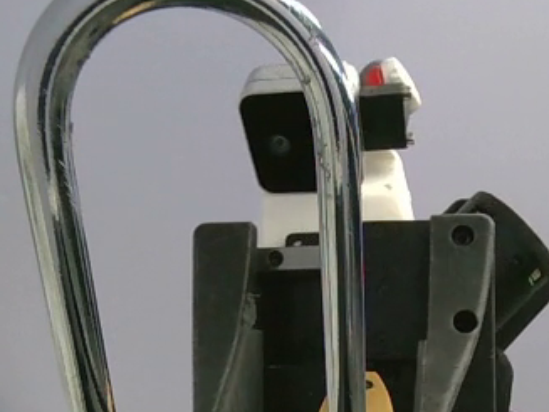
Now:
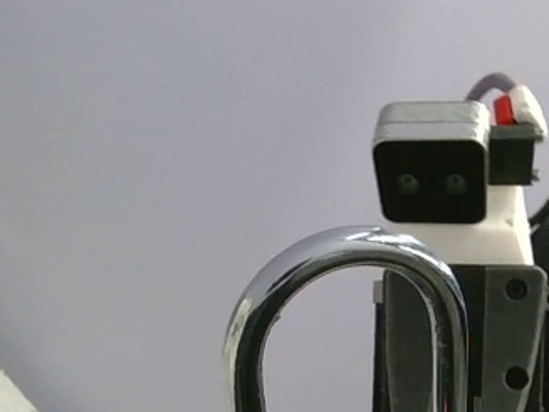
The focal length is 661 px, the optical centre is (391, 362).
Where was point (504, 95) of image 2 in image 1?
moved
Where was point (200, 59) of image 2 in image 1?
[136, 103]
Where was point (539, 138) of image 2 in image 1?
moved
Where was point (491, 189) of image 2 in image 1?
moved
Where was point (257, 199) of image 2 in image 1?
hidden
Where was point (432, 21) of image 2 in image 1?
[361, 34]
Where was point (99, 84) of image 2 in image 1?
hidden
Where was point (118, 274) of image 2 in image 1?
hidden
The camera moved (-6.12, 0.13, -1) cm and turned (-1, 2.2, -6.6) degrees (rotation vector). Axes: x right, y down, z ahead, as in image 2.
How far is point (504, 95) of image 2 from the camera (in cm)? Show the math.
In image 1: it moved, so can't triangulate
Estimated depth ≈ 25.9 cm
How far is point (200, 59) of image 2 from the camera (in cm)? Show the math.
In image 1: (136, 103)
Lens distortion: small
Without the rotation = (136, 103) rotated by (1, -2.2, 6.6) degrees = (137, 56)
Shift in x = 137 - 200 = -63 px
Pixels from centre = 137 - 391 = -254 px
Depth = (focal length · move right - pixels from centre · move ahead) / shift = (661 · (-6.12) - (-254) · (-1)) / (-63) = (-4045.32 - 254) / (-63) = -4299.32 / (-63) = 68.2 cm
